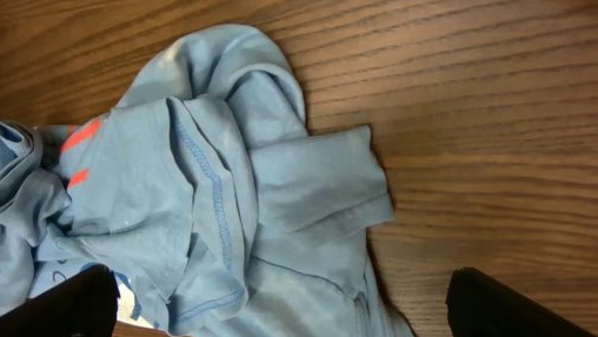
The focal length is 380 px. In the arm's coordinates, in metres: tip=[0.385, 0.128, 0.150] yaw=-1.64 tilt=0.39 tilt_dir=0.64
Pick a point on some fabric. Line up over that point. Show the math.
Fabric: at (188, 193)
Going straight down, the gripper lands at: (343, 173)
Error right in the picture ≈ -0.093 m
Error up in the picture ≈ -0.014 m
Picture right, in the arm's axes = (cos(yaw), sin(yaw)) = (cos(-1.64), sin(-1.64)) = (-0.069, -0.998)
Picture up, in the arm's axes = (-sin(yaw), cos(yaw)) = (0.998, -0.069)
Move = error right · picture right + error up · picture up = -0.093 · (-0.069, -0.998) + (-0.014) · (0.998, -0.069) = (-0.008, 0.094) m
New position = tip + move = (0.385, 0.128) + (-0.008, 0.094) = (0.377, 0.222) m
Distance to move = √((-0.008)² + 0.094²) = 0.094 m
Already lined up (within 0.02 m)? 0.094 ≥ 0.02, so no
